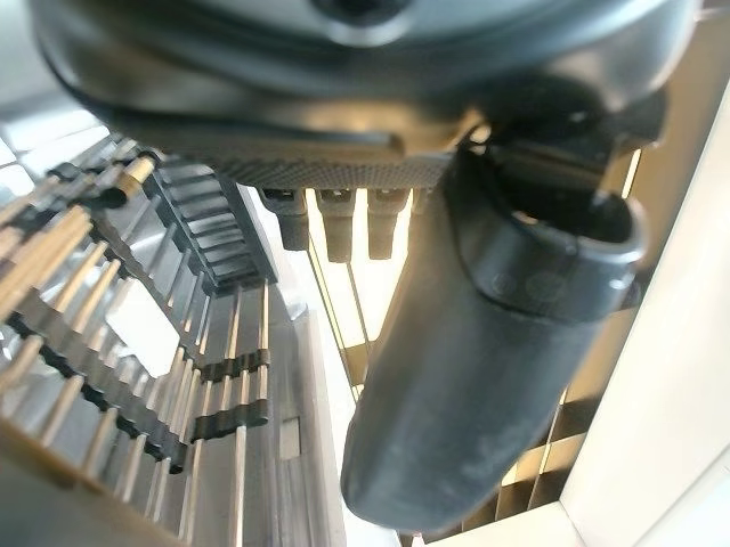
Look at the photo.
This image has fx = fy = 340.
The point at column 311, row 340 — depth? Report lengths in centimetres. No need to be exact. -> 50 centimetres
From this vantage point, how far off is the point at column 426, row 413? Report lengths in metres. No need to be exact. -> 0.06 metres
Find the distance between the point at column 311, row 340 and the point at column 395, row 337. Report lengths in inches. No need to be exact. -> 18 inches
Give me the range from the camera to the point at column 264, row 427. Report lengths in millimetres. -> 383 millimetres
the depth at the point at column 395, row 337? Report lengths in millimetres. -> 64 millimetres
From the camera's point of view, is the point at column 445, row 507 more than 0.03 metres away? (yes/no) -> Yes
